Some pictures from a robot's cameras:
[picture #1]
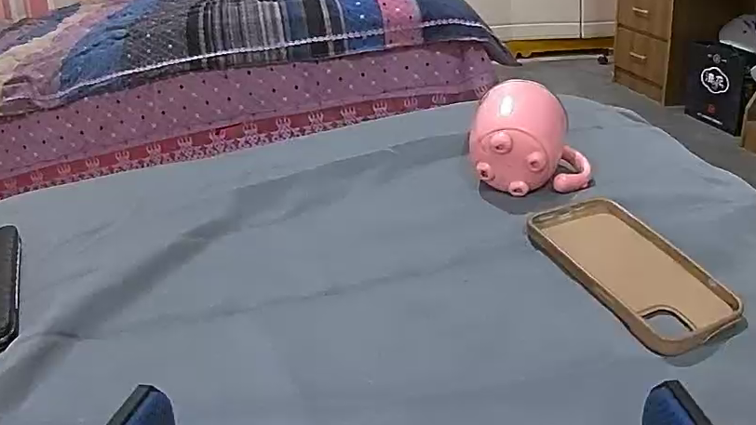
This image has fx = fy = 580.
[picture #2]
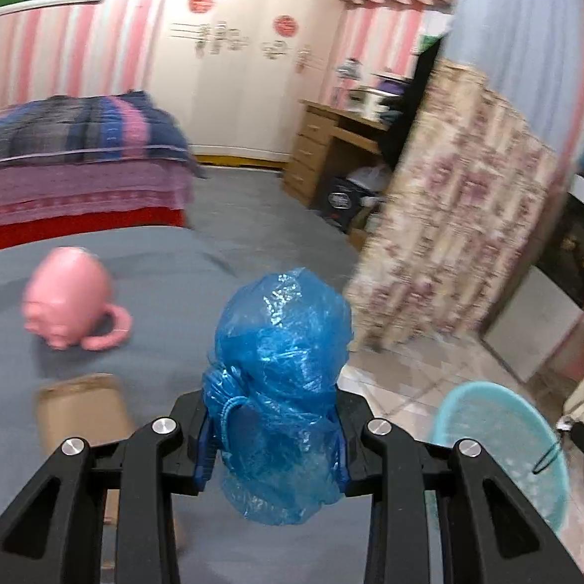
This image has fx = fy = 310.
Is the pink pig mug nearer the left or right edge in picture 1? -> right
